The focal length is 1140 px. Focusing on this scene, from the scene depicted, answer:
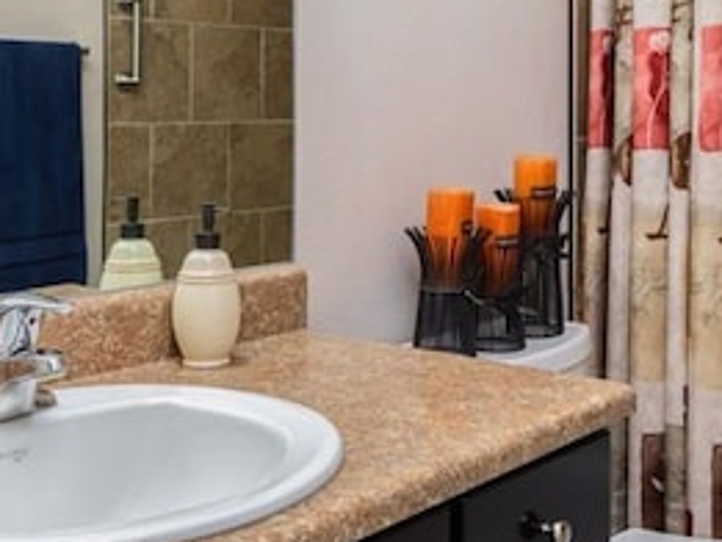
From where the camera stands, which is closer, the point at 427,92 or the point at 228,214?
the point at 228,214

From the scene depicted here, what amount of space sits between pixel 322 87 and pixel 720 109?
29.4 inches

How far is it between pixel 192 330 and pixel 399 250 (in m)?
0.57

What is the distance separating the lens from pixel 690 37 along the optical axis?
6.75ft

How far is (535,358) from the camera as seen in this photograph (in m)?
1.85

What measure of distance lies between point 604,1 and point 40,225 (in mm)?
1294

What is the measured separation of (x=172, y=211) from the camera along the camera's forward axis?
1490 mm

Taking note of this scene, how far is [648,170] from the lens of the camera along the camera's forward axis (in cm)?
212

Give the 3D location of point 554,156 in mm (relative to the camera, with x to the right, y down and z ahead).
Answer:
(403, -239, 2327)

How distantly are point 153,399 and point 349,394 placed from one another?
0.21 meters

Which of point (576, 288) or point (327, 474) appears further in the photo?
point (576, 288)

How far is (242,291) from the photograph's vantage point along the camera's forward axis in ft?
5.10

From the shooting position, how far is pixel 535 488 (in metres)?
1.13

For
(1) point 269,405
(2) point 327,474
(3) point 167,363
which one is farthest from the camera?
(3) point 167,363

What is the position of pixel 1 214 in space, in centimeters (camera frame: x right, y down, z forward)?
(-41, -7, 132)

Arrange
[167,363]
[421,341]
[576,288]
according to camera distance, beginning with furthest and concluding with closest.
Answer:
[576,288] > [421,341] > [167,363]

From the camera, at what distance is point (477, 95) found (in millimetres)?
2083

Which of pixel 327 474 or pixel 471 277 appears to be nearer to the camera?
pixel 327 474

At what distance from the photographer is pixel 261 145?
1.61 metres

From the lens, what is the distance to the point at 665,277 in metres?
2.11

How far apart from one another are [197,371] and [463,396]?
1.13 feet

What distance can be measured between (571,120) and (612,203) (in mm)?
247

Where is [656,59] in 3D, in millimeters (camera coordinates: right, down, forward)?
(559, -399, 2091)
